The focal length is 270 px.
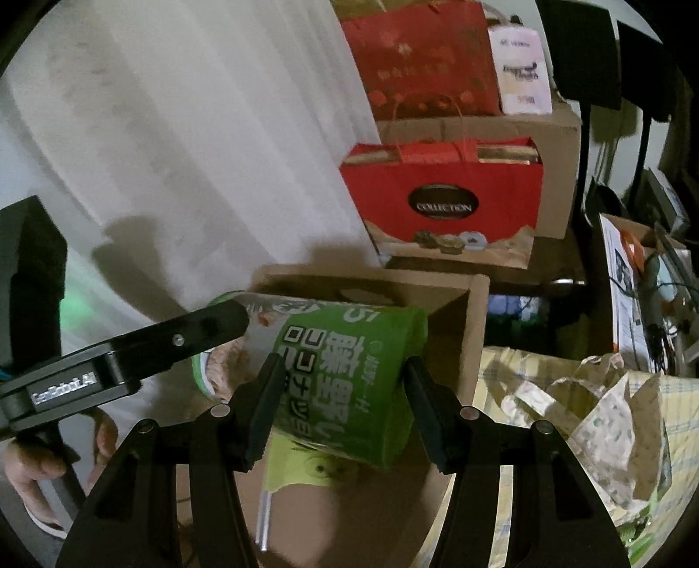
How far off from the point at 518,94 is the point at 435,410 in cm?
48.2

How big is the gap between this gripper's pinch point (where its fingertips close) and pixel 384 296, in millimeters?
115

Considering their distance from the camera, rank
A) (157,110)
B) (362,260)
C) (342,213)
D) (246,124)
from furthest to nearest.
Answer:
(362,260) → (342,213) → (246,124) → (157,110)

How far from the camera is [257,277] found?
0.283m

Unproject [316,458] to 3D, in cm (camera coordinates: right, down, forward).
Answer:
(-2.4, 15.3, 20.9)

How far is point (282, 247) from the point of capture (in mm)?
321

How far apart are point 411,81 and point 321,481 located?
20.98 inches

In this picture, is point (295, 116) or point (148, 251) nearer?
point (148, 251)

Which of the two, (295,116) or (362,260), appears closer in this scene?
(295,116)

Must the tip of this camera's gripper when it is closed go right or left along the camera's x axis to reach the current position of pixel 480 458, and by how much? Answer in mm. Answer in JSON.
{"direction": "right", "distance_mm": 34}

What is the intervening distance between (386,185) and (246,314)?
350 mm

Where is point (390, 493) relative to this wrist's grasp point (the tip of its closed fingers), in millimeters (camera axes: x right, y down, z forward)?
(41, 142, 55)

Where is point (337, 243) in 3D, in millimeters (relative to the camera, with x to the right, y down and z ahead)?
(-7, -64, 364)

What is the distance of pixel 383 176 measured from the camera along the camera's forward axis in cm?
39.3

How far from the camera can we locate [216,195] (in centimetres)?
23.6

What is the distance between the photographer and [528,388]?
158 mm

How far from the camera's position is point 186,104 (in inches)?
6.71

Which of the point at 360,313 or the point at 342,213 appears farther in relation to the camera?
the point at 342,213

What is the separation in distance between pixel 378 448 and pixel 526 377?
185 mm

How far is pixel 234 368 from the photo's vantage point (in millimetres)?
134

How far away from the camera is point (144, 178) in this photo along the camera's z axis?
161 mm

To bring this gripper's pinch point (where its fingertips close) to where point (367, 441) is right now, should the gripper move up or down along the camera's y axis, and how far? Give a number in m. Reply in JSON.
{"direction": "down", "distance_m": 0.024}

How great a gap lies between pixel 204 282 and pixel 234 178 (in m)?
0.111

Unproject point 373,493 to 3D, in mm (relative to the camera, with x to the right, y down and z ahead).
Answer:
(28, 182, 189)

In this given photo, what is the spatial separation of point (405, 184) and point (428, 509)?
40.6cm

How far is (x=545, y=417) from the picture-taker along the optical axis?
14.5 cm

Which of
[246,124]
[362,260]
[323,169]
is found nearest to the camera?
[246,124]
